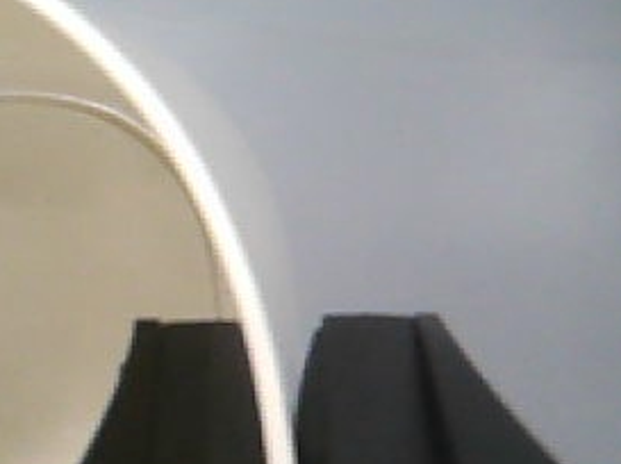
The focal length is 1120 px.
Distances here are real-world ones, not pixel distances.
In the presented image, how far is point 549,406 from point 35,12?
104.4 cm

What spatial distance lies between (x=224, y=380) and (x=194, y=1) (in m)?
1.37

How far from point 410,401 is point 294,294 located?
3.569 ft

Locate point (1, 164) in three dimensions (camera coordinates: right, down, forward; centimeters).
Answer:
(-4.8, -1.0, 17.4)

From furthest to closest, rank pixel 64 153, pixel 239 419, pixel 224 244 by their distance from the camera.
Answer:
pixel 64 153
pixel 224 244
pixel 239 419

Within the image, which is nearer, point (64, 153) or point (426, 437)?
point (426, 437)

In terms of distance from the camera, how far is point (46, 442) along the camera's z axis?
0.606ft

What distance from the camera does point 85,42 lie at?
0.432 feet

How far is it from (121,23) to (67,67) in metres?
1.24

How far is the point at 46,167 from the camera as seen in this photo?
17.5 centimetres

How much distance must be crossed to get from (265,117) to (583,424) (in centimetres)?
49.2

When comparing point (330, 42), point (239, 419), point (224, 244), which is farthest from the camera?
point (330, 42)

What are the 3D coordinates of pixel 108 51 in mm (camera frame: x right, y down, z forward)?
(-26, -24, 145)

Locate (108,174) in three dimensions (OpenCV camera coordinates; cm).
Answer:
(-3.2, -0.9, 17.5)

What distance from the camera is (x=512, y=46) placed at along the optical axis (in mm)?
1383

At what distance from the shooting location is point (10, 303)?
7.14 inches

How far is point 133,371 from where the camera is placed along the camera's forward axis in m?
0.11

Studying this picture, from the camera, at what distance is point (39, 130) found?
170 millimetres

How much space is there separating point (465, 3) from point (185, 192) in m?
1.31

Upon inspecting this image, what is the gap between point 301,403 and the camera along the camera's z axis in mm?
105

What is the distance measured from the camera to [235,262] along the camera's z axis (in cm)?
12.1

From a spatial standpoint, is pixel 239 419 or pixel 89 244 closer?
pixel 239 419

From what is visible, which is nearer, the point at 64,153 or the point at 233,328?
the point at 233,328
